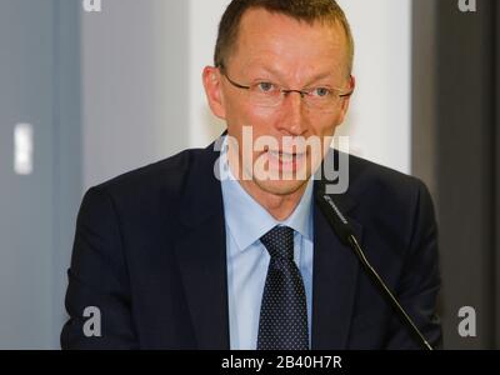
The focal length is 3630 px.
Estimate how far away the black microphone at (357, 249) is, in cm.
373.1
